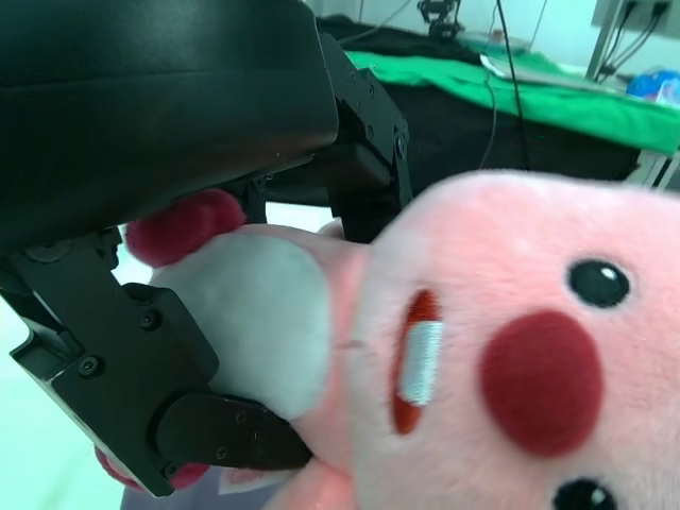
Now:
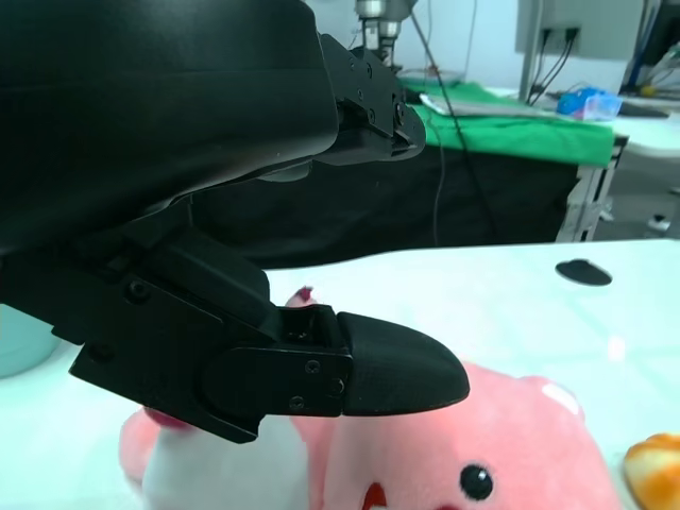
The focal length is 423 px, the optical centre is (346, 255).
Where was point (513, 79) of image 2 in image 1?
[582, 56]
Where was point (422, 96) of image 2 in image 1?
[482, 57]
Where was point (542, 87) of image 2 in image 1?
[613, 68]
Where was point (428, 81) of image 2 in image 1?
[491, 45]
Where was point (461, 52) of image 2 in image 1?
[532, 17]
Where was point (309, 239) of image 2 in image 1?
hidden
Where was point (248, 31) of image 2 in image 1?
on the gripper
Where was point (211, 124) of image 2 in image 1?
on the gripper
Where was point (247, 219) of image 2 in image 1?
hidden
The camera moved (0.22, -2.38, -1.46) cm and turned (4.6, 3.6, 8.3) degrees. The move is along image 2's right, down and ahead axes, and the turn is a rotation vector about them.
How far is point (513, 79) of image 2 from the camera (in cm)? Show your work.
Same point in image 1: (582, 56)
Lens distortion: small
Without the rotation = (582, 56) rotated by (-4.6, -3.6, -8.3) degrees = (514, 73)
Parallax in y = 73 - 79 = -6 px, too small to triangulate
Depth by eye: about 196.7 cm
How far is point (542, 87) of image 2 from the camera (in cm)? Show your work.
Same point in image 1: (613, 68)
Lens distortion: small
Without the rotation = (613, 68) rotated by (-4.6, -3.6, -8.3) degrees = (544, 81)
Parallax in y = 81 - 87 = -6 px, too small to triangulate
Depth by eye: about 134.5 cm
